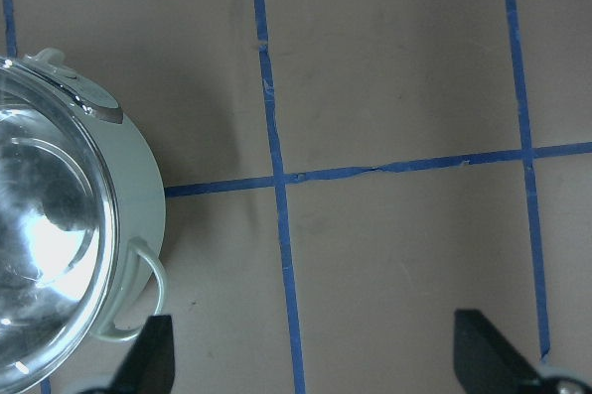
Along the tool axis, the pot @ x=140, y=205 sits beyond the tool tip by 191 millimetres.
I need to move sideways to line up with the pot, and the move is 116 millimetres left.
